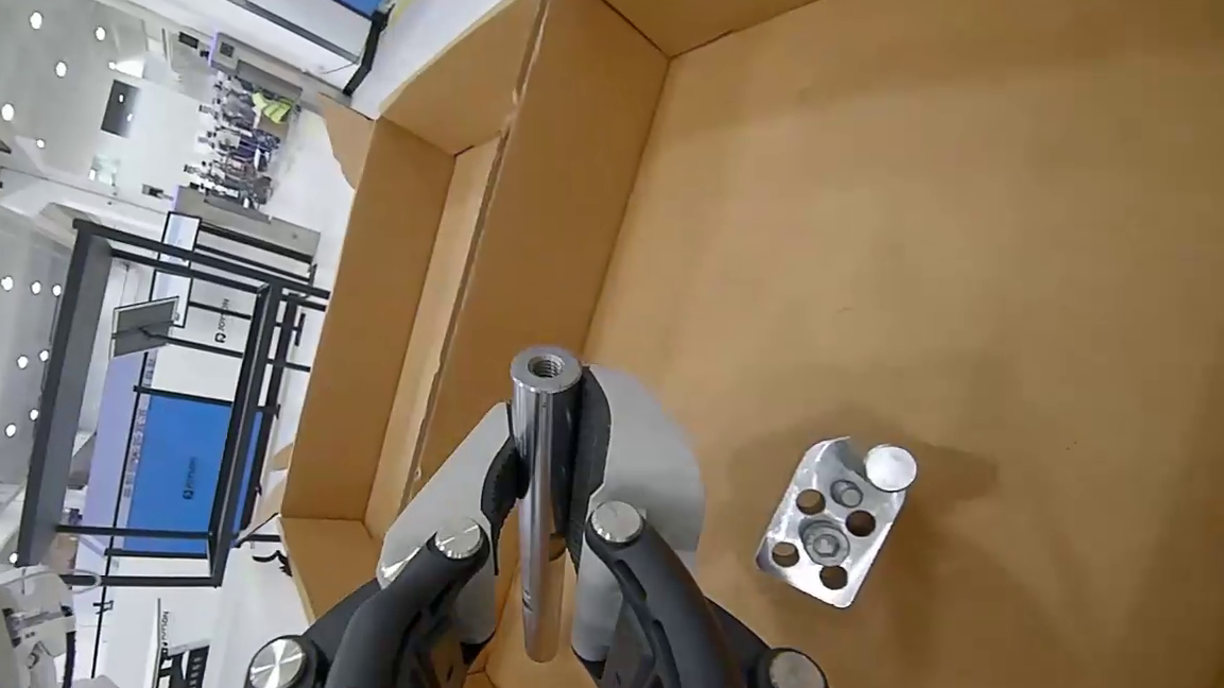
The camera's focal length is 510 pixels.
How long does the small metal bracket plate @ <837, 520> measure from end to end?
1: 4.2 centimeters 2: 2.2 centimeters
1
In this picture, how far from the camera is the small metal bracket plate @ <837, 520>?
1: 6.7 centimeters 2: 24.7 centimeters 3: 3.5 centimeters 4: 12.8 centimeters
4
